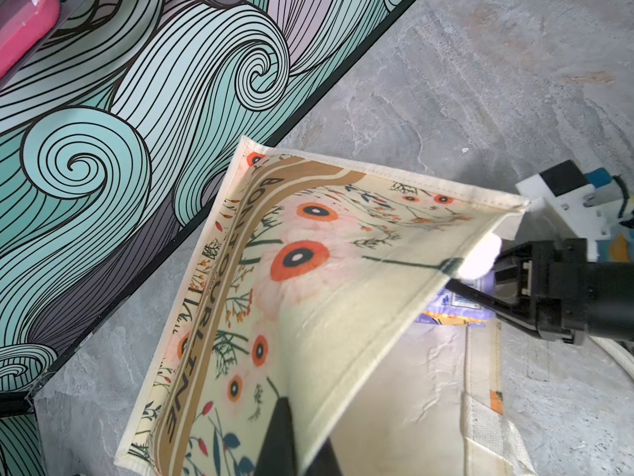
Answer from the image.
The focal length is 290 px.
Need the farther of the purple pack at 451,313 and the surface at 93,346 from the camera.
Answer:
The surface at 93,346
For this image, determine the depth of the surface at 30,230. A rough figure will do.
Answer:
15 inches
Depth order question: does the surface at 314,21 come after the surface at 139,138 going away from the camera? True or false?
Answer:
True
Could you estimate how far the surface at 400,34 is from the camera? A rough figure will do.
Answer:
21 inches
